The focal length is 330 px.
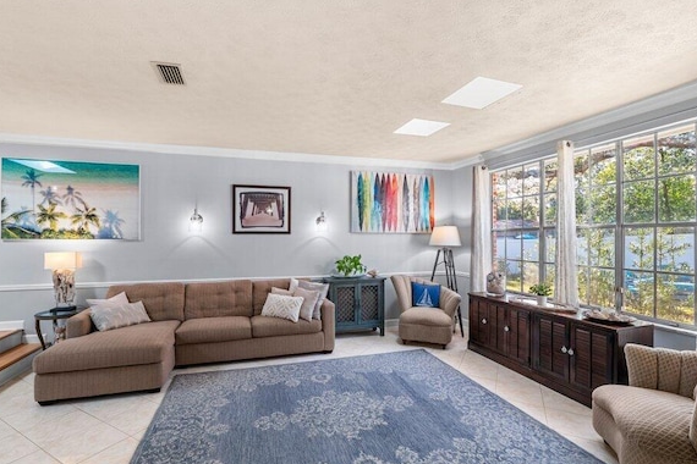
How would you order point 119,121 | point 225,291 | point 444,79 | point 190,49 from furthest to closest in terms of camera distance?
point 225,291 > point 119,121 > point 444,79 > point 190,49

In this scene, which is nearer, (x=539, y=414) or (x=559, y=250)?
(x=539, y=414)

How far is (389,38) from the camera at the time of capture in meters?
2.10

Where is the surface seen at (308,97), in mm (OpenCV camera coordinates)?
(-354, -1189, 2963)

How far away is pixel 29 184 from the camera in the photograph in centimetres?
405

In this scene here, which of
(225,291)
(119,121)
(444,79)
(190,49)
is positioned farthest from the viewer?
(225,291)

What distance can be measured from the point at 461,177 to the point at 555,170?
1619mm

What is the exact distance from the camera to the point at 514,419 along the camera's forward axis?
2591 millimetres

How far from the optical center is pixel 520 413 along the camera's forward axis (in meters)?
2.69

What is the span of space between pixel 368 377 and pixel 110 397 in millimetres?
2415

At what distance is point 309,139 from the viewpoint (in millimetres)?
4274

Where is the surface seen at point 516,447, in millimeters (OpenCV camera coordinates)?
(1155, 1489, 2234)

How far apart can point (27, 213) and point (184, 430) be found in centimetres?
363

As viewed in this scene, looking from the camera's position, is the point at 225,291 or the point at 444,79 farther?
the point at 225,291

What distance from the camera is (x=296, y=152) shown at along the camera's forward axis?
492 centimetres

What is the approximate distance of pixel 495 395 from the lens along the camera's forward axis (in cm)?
301

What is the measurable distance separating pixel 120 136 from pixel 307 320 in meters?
3.21

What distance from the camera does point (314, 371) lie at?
138 inches

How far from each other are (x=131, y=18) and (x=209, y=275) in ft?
11.1

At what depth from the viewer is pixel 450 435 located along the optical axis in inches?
93.1

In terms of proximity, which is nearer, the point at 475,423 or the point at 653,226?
the point at 475,423

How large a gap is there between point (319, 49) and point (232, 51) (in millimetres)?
584

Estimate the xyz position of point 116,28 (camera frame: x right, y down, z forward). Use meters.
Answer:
(-1.38, -1.21, 1.99)
